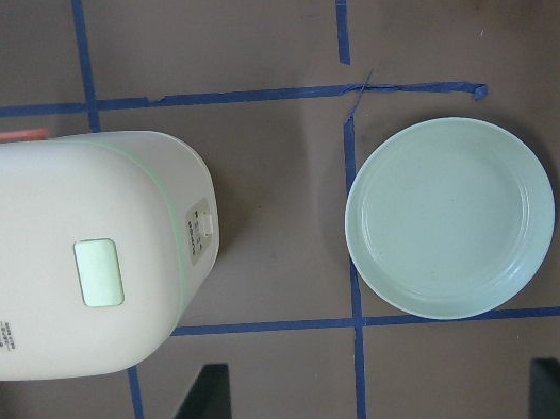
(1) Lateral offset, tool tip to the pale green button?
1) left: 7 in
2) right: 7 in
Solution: 1)
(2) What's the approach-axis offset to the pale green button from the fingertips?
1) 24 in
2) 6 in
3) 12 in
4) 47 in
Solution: 2)
